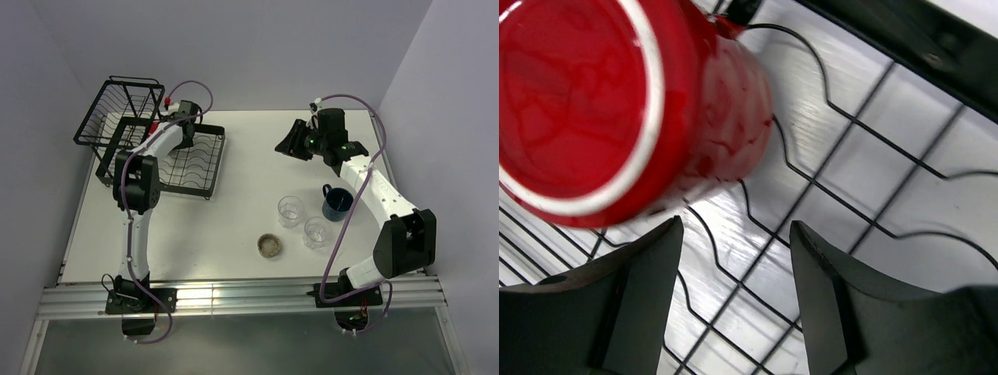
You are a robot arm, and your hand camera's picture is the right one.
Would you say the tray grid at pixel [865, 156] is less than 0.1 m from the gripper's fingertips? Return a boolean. true
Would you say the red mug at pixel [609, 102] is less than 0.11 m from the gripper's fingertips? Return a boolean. true
